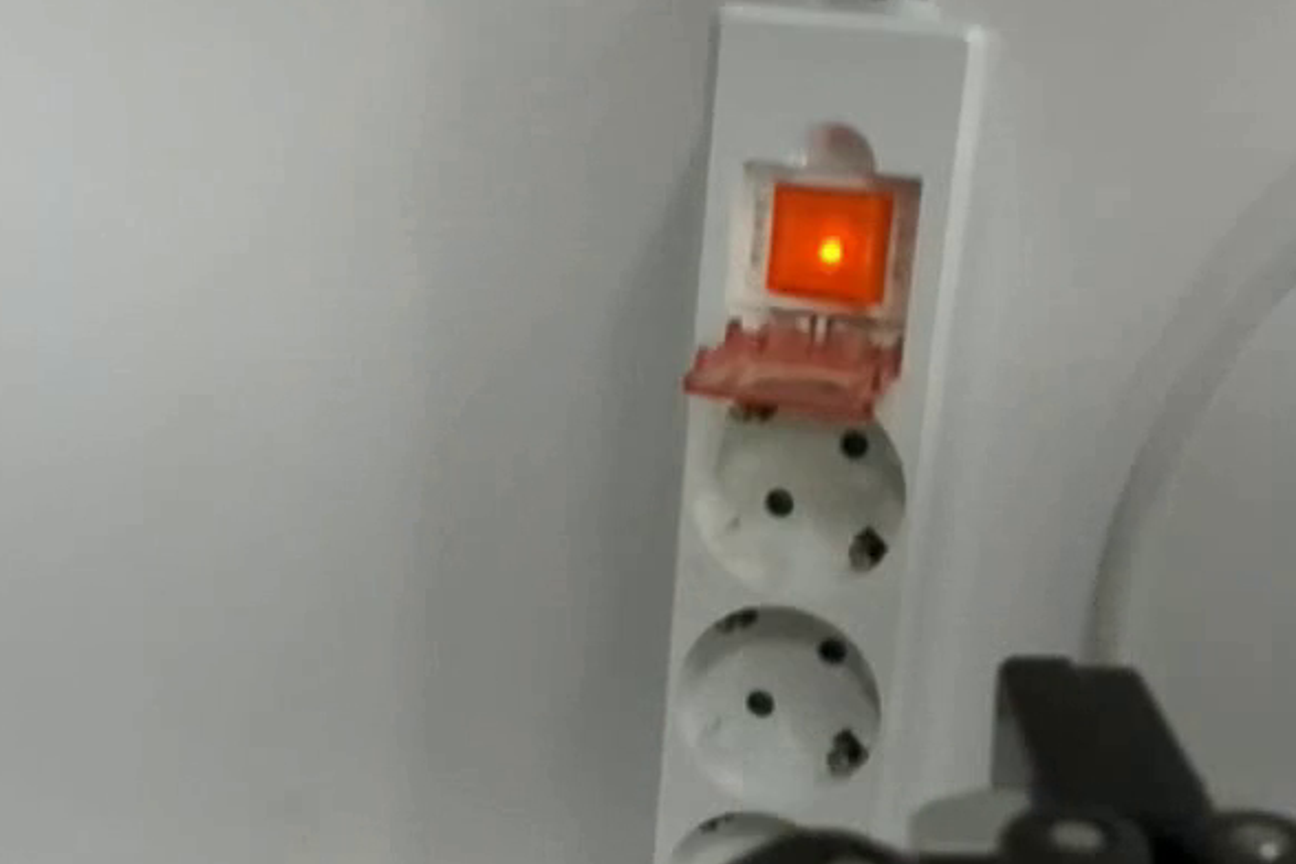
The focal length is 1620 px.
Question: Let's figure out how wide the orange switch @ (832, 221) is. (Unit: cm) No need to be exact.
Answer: 2 centimeters

